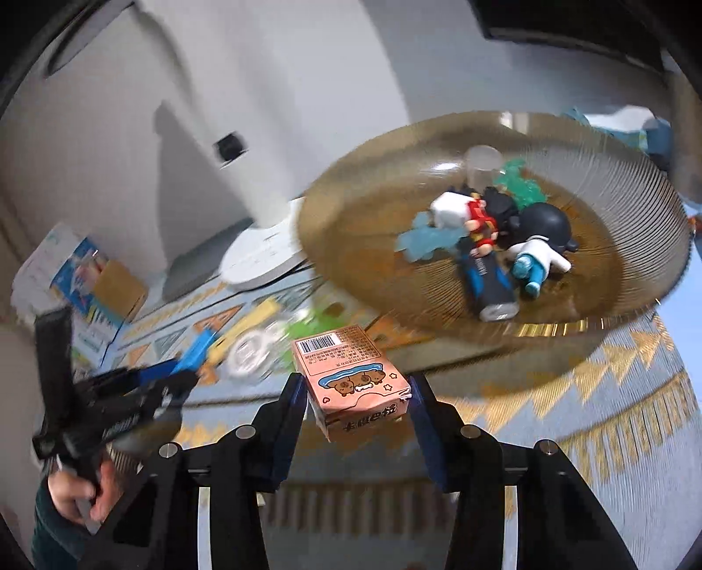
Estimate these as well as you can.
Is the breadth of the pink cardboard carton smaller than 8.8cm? Yep
